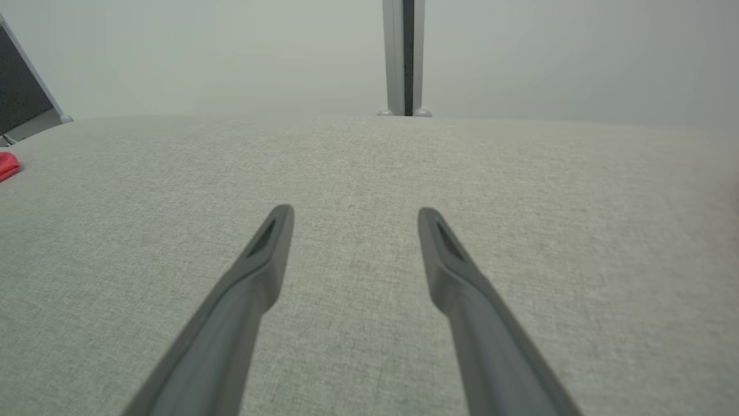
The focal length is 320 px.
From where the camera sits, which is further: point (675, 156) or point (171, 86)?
point (171, 86)

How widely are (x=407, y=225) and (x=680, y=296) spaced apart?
0.486 ft

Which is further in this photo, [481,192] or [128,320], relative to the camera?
[481,192]

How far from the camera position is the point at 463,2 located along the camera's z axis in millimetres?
525

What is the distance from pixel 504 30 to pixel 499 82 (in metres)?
0.09

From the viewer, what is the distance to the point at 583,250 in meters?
0.19

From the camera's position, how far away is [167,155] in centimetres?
33.1

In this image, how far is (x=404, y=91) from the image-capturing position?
658 millimetres

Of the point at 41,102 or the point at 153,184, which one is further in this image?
the point at 41,102

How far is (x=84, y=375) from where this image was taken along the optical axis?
15.4 cm

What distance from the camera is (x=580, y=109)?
586 mm

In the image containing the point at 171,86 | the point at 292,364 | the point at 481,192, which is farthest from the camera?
the point at 171,86

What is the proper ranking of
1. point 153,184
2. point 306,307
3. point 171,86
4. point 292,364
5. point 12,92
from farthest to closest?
point 12,92, point 171,86, point 153,184, point 306,307, point 292,364

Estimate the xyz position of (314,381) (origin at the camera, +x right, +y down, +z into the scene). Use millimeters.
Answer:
(-25, 79, 145)

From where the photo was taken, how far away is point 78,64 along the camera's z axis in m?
0.75

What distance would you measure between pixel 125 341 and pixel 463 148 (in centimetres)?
28.3

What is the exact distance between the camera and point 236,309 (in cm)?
7.0

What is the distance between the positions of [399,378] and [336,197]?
138mm

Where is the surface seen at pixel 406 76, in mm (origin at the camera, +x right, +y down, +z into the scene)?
(76, -269, 642)

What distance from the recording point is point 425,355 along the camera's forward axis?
15.0 cm

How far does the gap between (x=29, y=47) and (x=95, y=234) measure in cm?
94.5

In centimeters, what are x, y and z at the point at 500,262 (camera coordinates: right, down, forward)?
(7.5, 3.1, 18.6)

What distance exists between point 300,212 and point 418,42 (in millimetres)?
489
